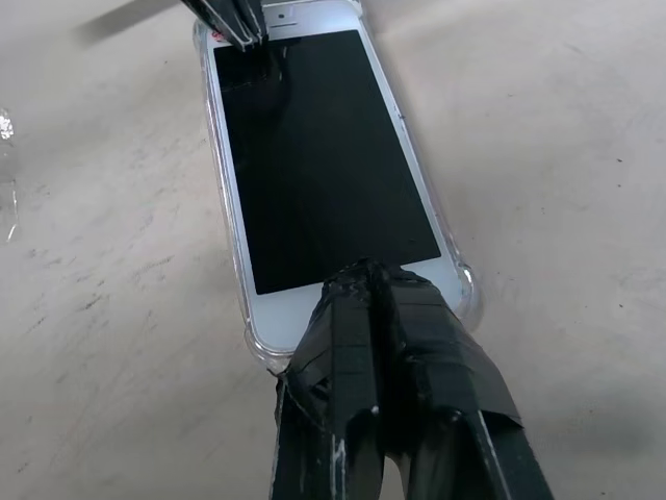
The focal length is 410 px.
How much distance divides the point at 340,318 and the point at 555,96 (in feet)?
0.348

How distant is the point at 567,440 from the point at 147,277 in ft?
0.377

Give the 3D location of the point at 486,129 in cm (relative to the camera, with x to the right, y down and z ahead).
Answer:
(4.8, -3.6, 12.4)

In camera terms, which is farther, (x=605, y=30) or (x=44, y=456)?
(x=605, y=30)

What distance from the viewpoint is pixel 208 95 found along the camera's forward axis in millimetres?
136

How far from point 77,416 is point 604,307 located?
5.40 inches

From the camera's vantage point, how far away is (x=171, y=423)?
0.103 m

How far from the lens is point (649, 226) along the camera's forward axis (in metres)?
0.107

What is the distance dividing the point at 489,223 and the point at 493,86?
0.048m

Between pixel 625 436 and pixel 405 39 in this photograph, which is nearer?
pixel 625 436

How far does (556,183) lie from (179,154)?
0.115 metres

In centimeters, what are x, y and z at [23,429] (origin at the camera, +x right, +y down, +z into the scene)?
(-7.9, 4.7, 10.5)

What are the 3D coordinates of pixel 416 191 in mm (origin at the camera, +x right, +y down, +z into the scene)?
(25, -17, 117)

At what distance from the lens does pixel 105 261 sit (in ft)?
0.402

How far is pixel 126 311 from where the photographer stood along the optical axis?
11.6 centimetres

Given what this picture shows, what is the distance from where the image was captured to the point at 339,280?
0.090m

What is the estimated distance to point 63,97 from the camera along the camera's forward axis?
14.5 cm

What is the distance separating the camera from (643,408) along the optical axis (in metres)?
0.092

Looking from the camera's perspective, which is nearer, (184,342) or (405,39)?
(184,342)

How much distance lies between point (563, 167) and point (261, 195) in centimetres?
8.7

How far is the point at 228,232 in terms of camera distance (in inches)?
4.72
